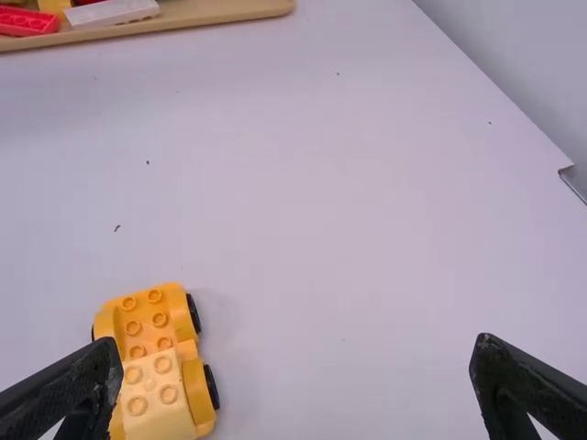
(1) Under 20 centimetres from my fingertips to the pale yellow block at pixel (151, 399)?
Solution: yes
